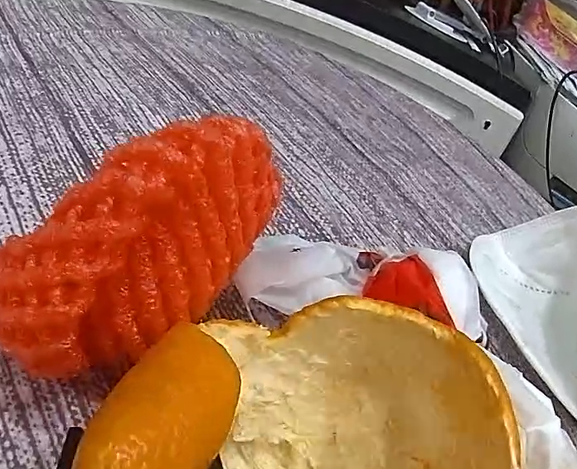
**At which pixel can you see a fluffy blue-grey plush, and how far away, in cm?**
fluffy blue-grey plush not found

**Which is closer to where the photo was taken from, the crumpled white wrapper at pixel [304, 267] or the spot at [94, 201]?**
the spot at [94, 201]

**For the log: distance between the spot at [372, 155] and the orange peel at pixel [354, 418]?**
22.2 cm

**How far is the white face mask from where the picture was taken?**
25.9 cm

**Out of the spot at [249, 155] and the spot at [1, 185], which one is the farther away?**
the spot at [1, 185]

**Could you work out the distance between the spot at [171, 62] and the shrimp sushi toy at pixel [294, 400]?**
shrimp sushi toy not found

